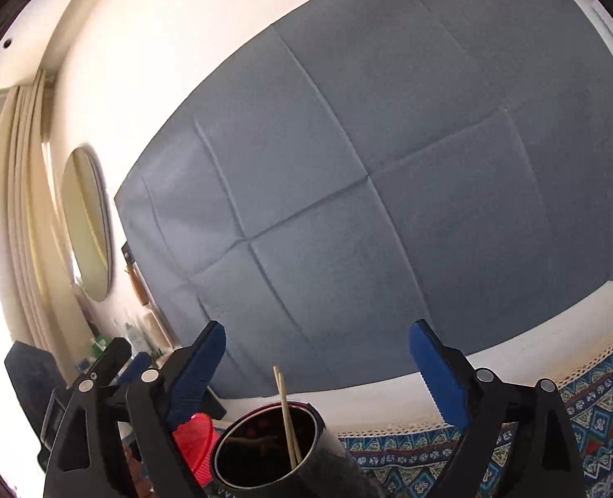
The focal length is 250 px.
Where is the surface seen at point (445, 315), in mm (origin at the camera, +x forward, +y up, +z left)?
(309, -93, -195)

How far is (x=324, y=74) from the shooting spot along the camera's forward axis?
28.8 centimetres

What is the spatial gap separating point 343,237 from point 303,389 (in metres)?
0.320

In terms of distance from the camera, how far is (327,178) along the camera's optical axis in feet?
1.068

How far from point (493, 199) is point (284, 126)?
297 millimetres

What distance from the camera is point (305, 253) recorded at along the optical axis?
1.194ft

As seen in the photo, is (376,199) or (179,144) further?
(179,144)

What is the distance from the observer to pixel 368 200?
12.28 inches

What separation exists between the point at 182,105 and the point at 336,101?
0.301 metres

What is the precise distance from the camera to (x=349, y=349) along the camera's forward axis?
0.382 metres

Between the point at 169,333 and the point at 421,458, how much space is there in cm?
62.1

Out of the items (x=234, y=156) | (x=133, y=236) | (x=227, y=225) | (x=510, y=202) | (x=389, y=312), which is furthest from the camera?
(x=133, y=236)

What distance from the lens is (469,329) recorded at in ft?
0.986

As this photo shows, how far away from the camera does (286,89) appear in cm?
31.3

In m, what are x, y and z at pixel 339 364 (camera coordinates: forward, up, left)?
(0.398, -0.196, -0.056)

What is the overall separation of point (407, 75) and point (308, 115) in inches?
5.70

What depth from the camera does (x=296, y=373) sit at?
44.0 cm

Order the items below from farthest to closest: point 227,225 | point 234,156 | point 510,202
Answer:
point 227,225
point 234,156
point 510,202

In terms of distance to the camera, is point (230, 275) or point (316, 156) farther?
point (230, 275)

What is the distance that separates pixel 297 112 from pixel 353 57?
114mm

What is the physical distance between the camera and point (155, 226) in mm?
488

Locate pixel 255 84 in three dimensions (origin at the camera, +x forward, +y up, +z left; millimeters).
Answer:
(327, 253, 80)

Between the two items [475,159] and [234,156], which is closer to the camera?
[475,159]
